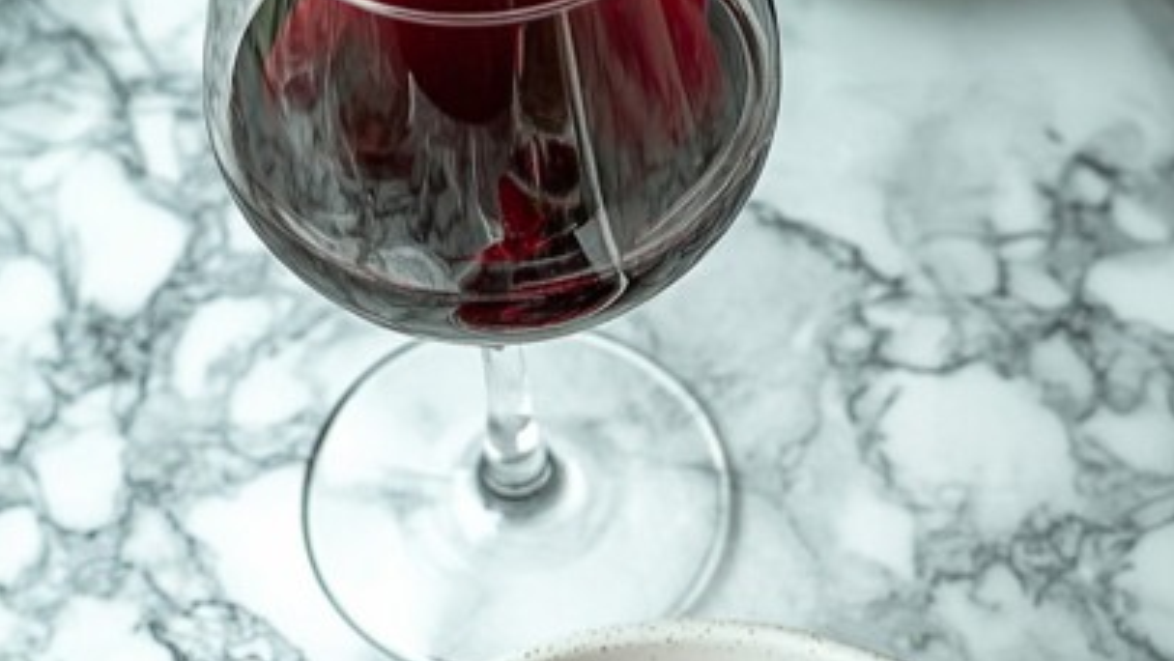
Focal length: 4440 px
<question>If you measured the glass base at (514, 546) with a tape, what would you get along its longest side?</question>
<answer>~0.082 m</answer>
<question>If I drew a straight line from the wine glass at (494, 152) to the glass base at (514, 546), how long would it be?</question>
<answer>~0.148 m</answer>
